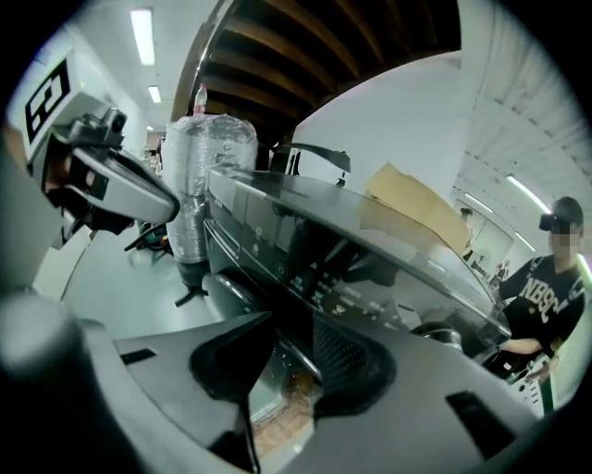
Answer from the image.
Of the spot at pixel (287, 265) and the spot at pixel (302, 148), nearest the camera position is the spot at pixel (287, 265).
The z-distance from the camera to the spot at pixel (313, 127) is 135.9 cm.
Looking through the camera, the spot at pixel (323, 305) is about 14.3 cm away.
